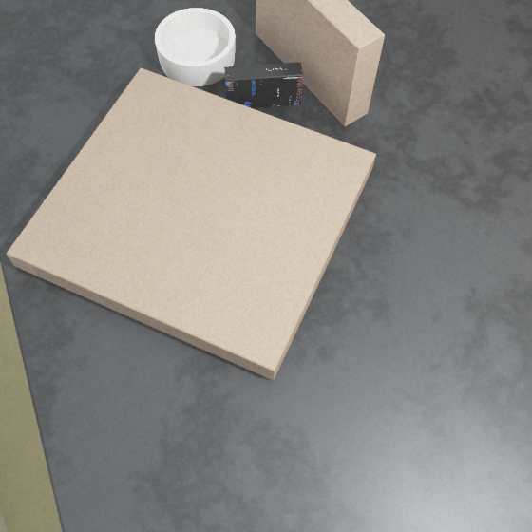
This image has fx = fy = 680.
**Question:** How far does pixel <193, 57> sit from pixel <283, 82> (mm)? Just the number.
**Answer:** 93

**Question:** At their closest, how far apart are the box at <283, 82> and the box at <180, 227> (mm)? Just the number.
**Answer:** 5

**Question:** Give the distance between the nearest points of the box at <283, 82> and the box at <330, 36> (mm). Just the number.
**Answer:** 8

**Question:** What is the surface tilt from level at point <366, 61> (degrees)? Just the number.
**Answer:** 90

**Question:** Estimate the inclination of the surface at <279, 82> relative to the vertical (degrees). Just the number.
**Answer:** 1

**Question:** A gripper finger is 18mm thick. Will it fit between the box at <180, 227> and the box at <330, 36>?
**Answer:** yes

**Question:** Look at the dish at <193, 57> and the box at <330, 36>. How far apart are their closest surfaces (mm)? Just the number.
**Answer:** 25

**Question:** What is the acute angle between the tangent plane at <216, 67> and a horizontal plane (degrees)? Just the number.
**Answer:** 89

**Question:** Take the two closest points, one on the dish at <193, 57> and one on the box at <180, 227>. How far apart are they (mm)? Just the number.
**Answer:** 13

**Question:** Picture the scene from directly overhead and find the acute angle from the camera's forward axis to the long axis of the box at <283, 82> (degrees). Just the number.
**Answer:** 83

